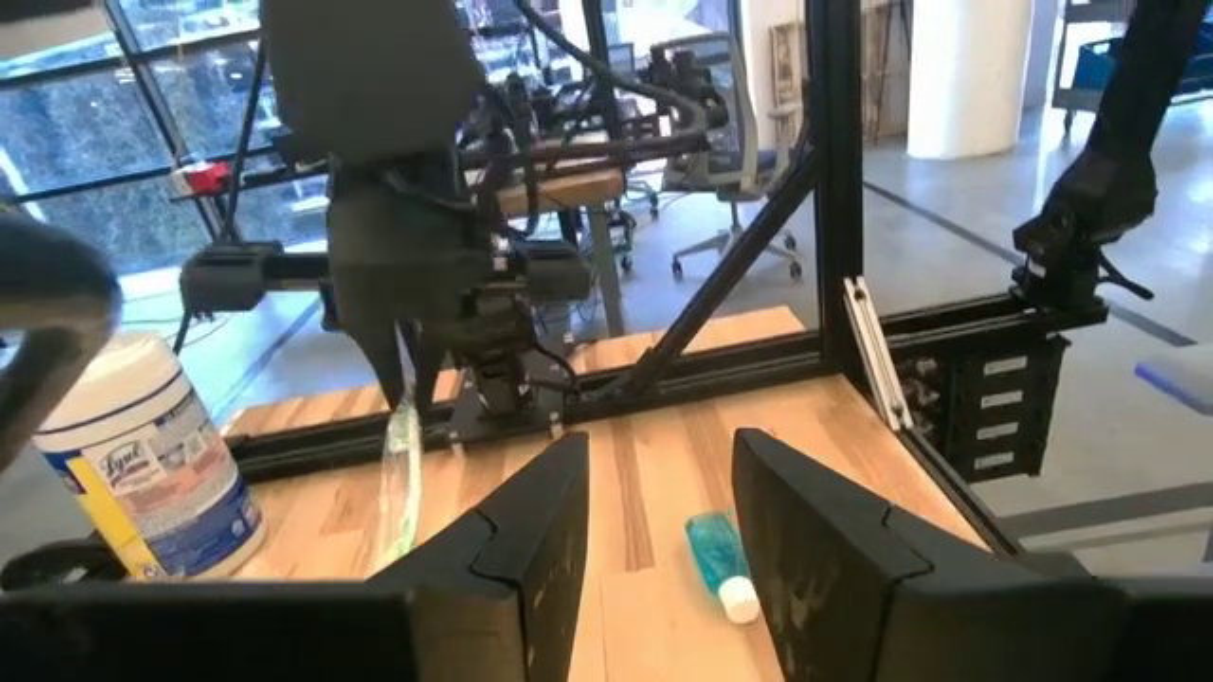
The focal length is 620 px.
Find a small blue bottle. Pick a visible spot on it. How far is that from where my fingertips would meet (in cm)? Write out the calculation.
Where the fingertips would meet: pixel (667, 454), depth ≈ 11.0 cm
Small blue bottle: pixel (713, 537), depth ≈ 45.1 cm
Ahead = object depth − fingertip depth = 45.1 − 11.0 = 34.1 cm
Right of the fingertips ≈ 6.6 cm
Down from the fingertips ≈ 12.1 cm
Distance = √(ahead² + right² + down²) = √(34.1² + 6.6² + 12.1²) = 36.8 cm
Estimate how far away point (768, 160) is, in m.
2.792
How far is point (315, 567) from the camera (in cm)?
53.0
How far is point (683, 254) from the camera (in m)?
3.257
